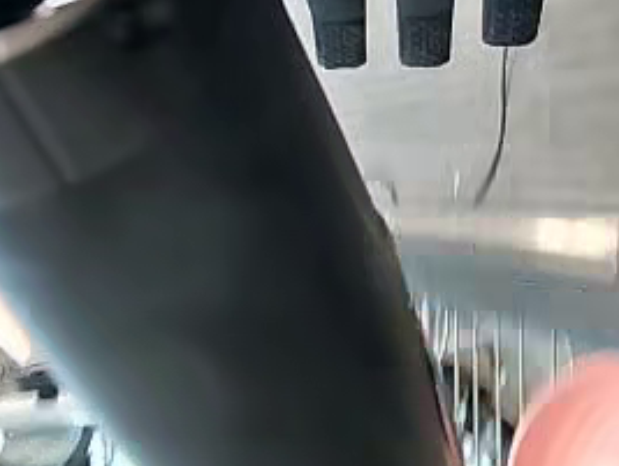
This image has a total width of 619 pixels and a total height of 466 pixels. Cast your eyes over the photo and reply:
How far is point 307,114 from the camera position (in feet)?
0.207

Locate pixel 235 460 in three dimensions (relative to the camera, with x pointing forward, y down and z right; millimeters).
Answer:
(77, 22, -7)

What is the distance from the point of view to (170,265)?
0.060 meters

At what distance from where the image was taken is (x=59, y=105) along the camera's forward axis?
5.1 cm

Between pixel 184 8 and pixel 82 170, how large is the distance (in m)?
0.014

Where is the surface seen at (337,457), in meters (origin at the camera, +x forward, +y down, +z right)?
(0.081, 0.024, 0.003)

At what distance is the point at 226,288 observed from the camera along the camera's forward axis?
0.063 metres

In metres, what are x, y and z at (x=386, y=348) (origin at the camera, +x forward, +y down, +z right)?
(0.079, 0.012, 0.008)

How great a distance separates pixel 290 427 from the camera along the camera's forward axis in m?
0.076

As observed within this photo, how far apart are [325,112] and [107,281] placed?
2.5 centimetres

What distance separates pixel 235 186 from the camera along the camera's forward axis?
0.059 metres

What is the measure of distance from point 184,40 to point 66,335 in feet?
0.090

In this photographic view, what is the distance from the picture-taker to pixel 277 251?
6.3 centimetres

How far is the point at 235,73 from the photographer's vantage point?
0.183 feet

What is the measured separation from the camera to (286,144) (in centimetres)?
6.1

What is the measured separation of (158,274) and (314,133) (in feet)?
0.059

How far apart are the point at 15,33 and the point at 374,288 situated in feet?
0.137
